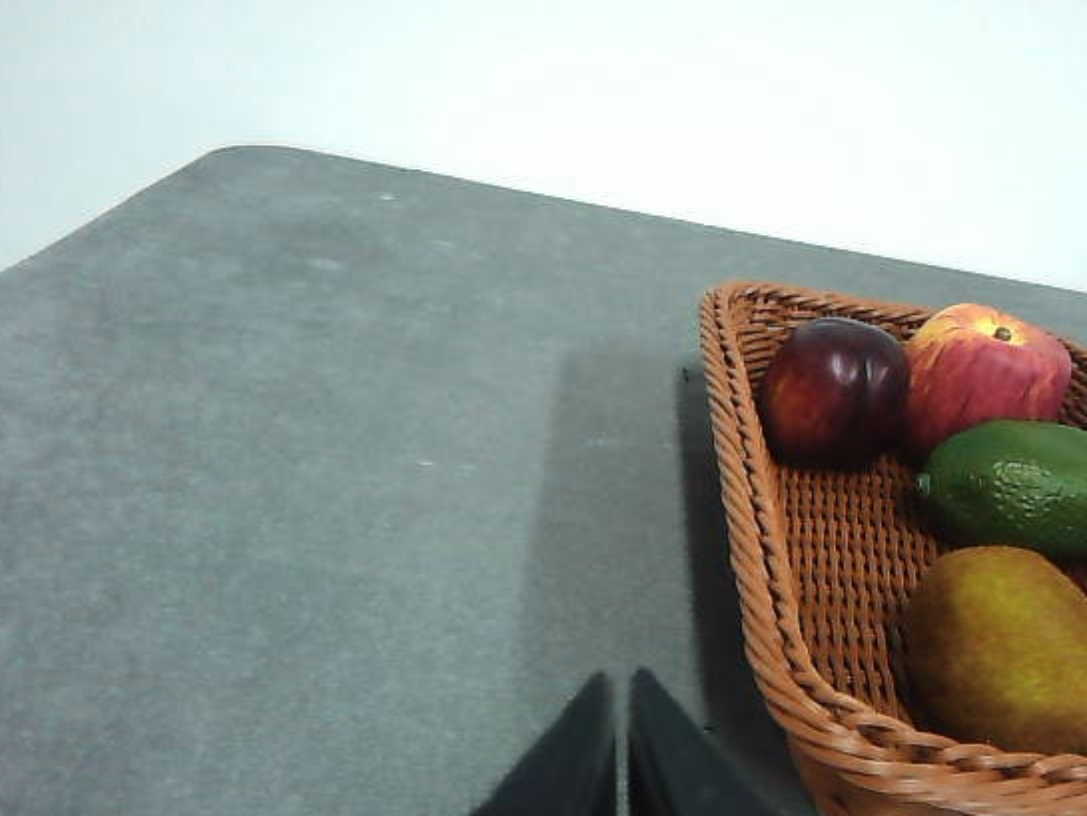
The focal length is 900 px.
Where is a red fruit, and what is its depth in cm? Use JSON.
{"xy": [988, 368], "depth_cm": 38.0}
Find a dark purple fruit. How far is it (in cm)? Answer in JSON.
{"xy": [832, 390], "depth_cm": 37.2}
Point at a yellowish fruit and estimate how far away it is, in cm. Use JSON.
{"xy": [1018, 647], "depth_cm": 25.8}
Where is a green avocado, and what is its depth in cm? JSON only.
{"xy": [1028, 485], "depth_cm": 33.9}
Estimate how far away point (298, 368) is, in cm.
41.6
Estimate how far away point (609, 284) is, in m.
0.572
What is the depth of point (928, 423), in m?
0.398
